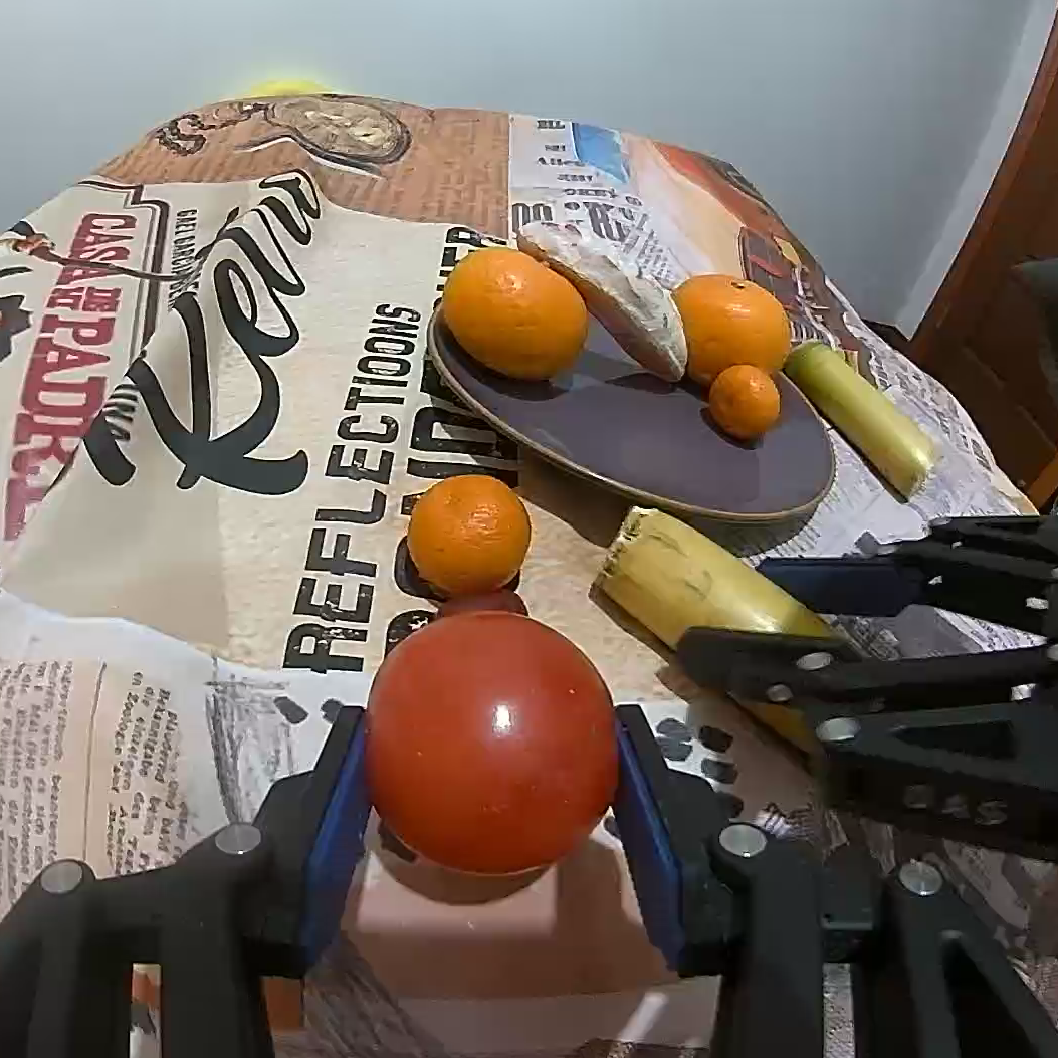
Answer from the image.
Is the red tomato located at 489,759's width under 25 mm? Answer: no
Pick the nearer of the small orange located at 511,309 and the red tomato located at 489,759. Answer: the red tomato
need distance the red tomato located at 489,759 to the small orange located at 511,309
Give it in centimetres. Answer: ~18.6 cm
